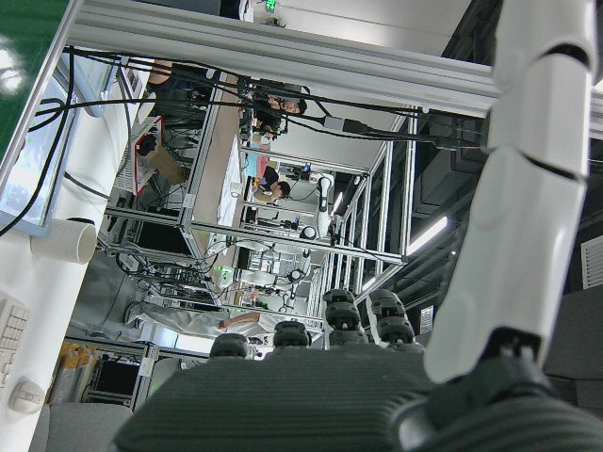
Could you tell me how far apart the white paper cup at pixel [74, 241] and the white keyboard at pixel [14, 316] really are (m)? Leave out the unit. 0.172
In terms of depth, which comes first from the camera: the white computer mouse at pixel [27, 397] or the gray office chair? white computer mouse
